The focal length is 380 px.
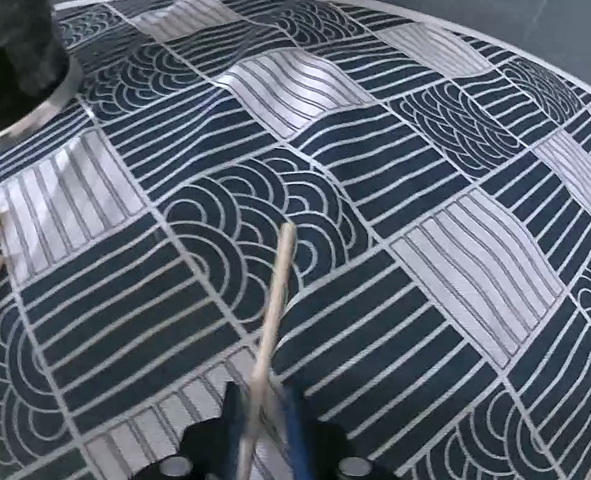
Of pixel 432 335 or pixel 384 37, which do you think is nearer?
pixel 432 335

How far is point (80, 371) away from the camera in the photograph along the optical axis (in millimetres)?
121

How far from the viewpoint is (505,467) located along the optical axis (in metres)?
0.115

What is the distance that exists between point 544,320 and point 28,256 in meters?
0.249

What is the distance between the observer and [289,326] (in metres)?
0.139

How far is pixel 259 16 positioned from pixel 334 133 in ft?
0.527

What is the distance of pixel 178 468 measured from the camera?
69mm

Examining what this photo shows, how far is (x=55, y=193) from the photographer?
166 mm

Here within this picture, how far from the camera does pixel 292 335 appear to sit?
0.138 m

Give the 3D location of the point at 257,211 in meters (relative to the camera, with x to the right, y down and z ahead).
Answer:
(-0.017, -0.013, 0.167)

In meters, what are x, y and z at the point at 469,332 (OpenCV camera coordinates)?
(0.075, 0.036, 0.145)

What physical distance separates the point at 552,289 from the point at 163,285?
0.188 metres

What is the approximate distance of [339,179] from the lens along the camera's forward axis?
0.595 feet

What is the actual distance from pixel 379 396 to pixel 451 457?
0.127 feet

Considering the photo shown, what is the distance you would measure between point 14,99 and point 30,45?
0.036m

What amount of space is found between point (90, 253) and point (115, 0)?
0.325 m

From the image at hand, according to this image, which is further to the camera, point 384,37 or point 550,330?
point 384,37

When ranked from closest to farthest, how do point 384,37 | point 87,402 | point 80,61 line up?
point 87,402 < point 80,61 < point 384,37

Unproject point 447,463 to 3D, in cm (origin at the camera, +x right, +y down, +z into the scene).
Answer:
(6.0, 8.0, 11.5)

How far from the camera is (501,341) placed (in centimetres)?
14.4

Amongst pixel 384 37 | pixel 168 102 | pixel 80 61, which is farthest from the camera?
pixel 384 37

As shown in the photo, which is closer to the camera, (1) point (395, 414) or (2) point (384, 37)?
(1) point (395, 414)

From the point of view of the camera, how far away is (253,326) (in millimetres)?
138
